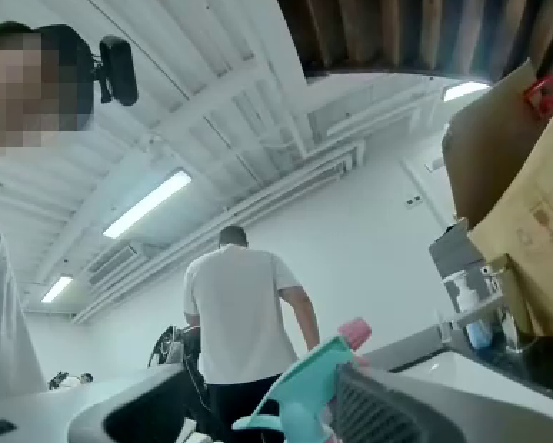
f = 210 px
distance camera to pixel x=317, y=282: 240 centimeters
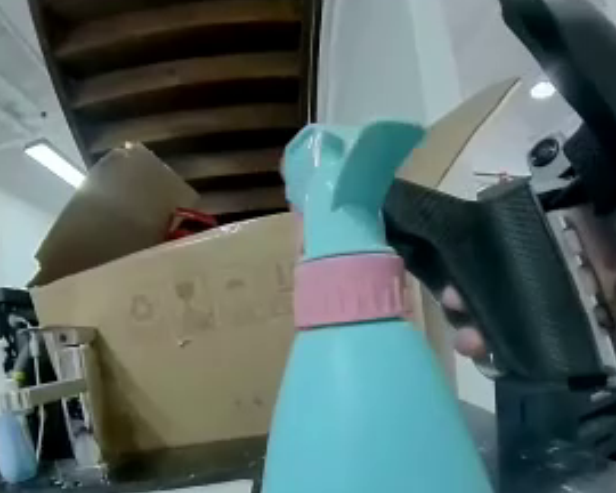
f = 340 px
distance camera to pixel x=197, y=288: 42 centimeters
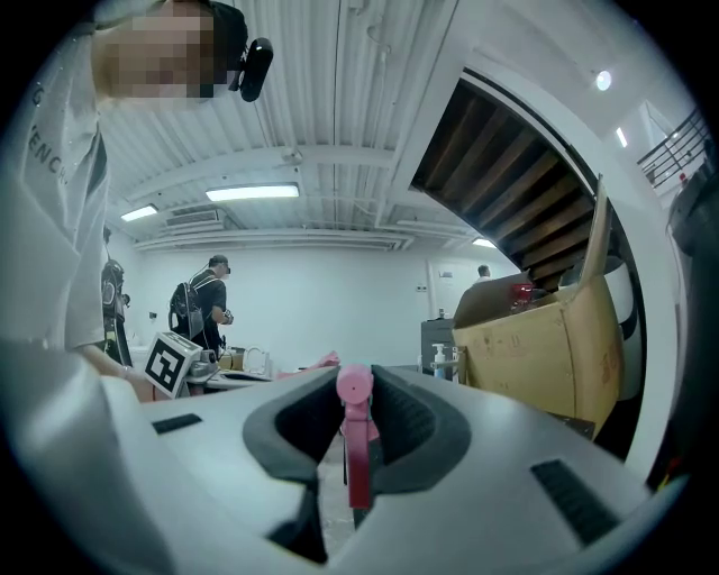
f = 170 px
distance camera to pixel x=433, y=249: 320 centimeters
